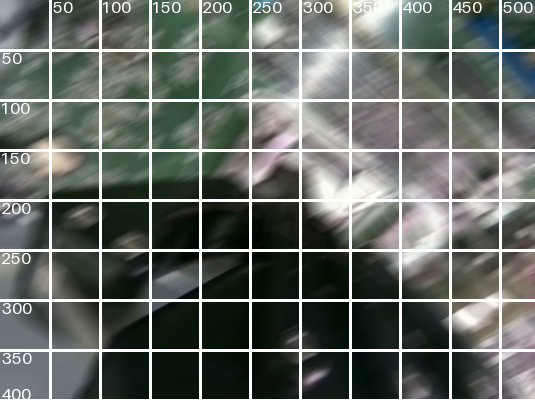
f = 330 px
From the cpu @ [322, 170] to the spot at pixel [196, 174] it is 0.069 m.
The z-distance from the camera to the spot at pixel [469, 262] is 0.222 m.
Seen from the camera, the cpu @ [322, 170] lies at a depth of 0.178 m.
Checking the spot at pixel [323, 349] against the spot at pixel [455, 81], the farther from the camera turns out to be the spot at pixel [455, 81].
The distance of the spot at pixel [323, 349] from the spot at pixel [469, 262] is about 0.201 m.
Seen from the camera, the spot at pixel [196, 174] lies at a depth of 0.183 m.
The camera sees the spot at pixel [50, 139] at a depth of 0.161 m.
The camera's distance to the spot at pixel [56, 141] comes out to 0.162 m.
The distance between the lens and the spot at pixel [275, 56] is 0.149 m.
